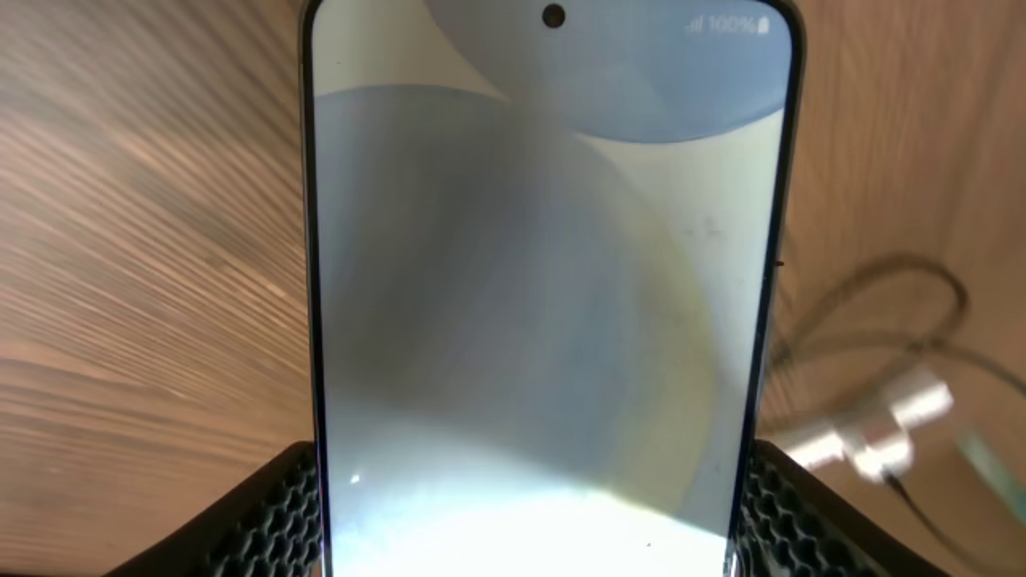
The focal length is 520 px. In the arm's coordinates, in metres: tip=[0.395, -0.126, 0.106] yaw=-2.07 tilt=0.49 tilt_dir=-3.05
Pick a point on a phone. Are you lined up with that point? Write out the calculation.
Phone: pixel (547, 138)
Where the gripper would land: (509, 473)
Error right in the picture ≈ 0.013 m
Error up in the picture ≈ 0.051 m
Picture right, in the arm's axes = (cos(yaw), sin(yaw)) = (cos(-2.07), sin(-2.07)) = (-0.479, -0.878)
Picture up, in the arm's axes = (-sin(yaw), cos(yaw)) = (0.878, -0.479)
Move = error right × picture right + error up × picture up = 0.013 × (-0.479, -0.878) + 0.051 × (0.878, -0.479) = (0.039, -0.036) m
Target = tip + move = (0.395, -0.126) + (0.039, -0.036) = (0.434, -0.162) m
Length of the move = √(0.039² + (-0.036)²) = 0.053 m
Lined up (within 0.02 m)? 0.053 ≥ 0.02, so no
